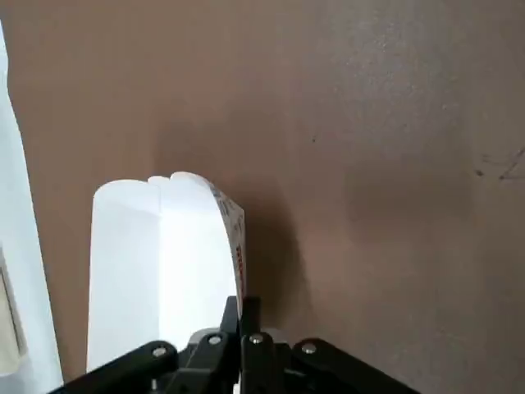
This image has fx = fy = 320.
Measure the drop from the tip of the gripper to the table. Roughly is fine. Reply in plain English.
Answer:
The tips are 5 centimeters up.
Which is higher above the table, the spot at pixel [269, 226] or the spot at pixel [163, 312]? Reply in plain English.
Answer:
It's the spot at pixel [163, 312].
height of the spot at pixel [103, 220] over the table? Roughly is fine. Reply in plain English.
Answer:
It's 5 centimeters up.
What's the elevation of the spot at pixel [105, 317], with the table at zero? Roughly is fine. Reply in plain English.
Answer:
Its height is 6 centimeters.
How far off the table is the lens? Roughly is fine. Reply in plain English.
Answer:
The camera is at 18 centimeters.
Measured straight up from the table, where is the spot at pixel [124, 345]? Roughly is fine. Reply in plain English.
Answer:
It's 5 centimeters up.
